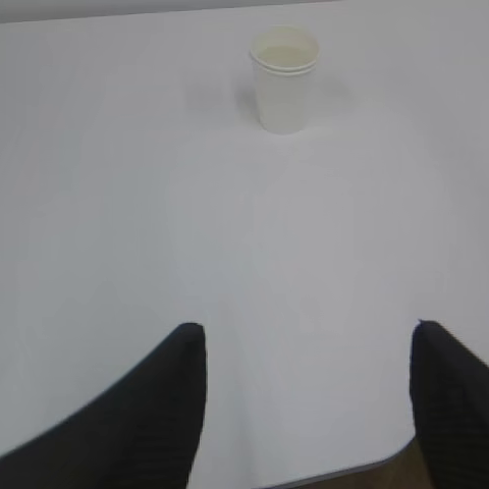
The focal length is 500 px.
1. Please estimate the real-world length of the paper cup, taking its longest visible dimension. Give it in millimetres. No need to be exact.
108
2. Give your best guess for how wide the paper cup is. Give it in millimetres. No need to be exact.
54
